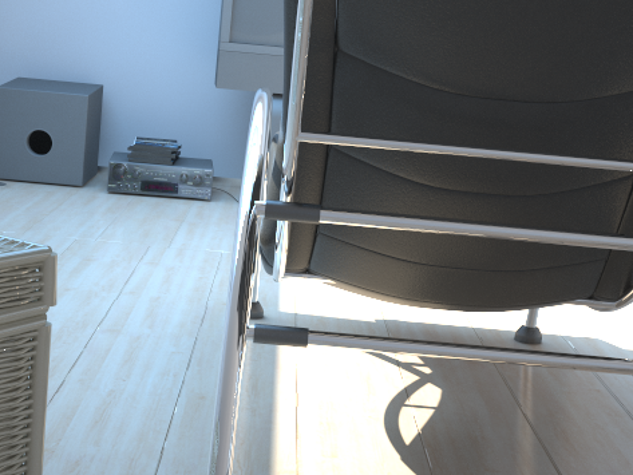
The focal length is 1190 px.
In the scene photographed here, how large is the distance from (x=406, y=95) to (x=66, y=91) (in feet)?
11.6

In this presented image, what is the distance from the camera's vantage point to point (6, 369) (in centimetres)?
139

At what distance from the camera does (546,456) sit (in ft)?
7.82

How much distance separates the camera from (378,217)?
74.5 inches

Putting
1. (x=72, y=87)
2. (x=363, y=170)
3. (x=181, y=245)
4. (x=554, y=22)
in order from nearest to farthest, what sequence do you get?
(x=554, y=22), (x=363, y=170), (x=181, y=245), (x=72, y=87)

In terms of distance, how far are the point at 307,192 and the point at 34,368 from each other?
711mm

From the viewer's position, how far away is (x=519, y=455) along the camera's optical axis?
2.38 metres

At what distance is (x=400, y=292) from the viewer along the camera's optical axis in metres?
2.17

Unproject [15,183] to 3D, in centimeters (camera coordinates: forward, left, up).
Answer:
(510, 130, 23)

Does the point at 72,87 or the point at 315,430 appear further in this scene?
the point at 72,87

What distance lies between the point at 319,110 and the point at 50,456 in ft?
2.61

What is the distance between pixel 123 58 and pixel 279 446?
11.7ft

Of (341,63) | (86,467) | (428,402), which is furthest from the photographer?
(428,402)

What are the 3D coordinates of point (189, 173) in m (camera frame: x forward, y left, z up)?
(5.09, 0.55, 0.28)

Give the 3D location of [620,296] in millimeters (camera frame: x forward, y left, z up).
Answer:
(2199, -556, -107)

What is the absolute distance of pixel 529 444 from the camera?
2.44 m

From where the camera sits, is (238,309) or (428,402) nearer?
(238,309)

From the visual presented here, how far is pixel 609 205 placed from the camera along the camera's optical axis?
2.01 m

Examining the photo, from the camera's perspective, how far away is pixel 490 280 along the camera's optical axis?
6.95 feet

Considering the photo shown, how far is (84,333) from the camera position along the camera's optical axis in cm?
292

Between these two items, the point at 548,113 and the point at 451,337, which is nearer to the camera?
the point at 548,113

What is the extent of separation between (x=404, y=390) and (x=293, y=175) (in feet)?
3.24

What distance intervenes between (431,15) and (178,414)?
3.55 ft
